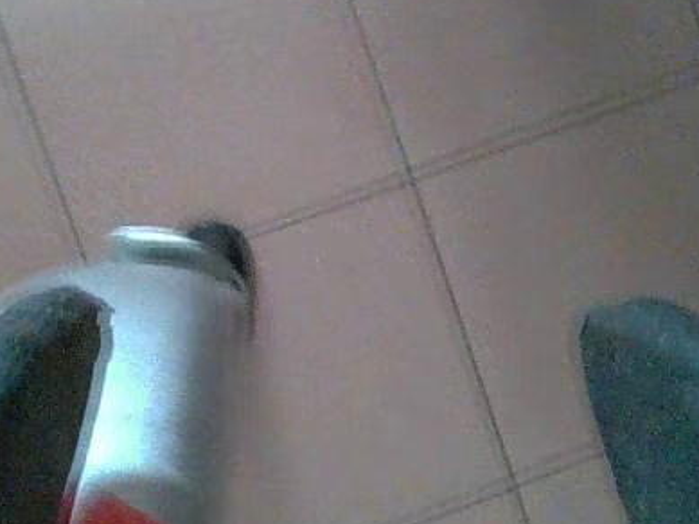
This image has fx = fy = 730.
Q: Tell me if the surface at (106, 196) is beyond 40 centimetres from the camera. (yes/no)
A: Yes.
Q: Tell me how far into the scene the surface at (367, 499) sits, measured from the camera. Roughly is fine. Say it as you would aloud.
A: Sixty-six centimetres.
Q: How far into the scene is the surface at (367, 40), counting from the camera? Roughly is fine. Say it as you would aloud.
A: Sixty-four centimetres.
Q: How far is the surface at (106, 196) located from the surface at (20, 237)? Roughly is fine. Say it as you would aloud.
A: Eight centimetres.
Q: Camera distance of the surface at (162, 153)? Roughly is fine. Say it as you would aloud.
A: Sixty-one centimetres.
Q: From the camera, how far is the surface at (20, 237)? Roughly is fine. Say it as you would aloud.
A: Fifty-nine centimetres.
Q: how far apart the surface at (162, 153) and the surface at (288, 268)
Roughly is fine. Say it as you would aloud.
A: Fifteen centimetres.
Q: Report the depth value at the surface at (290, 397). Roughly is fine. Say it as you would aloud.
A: Sixty-four centimetres.
